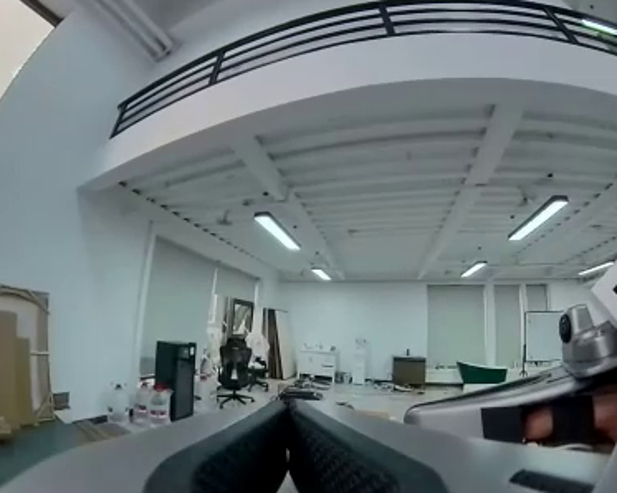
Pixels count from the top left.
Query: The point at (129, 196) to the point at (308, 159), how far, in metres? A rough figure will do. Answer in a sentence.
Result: It comes to 2.4 metres.
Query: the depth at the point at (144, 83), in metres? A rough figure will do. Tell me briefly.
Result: Roughly 3.0 metres.
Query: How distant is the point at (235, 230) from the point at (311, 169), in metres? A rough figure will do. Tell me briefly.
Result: Approximately 1.9 metres.
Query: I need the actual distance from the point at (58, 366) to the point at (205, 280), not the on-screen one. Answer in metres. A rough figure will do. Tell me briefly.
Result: Approximately 2.7 metres.
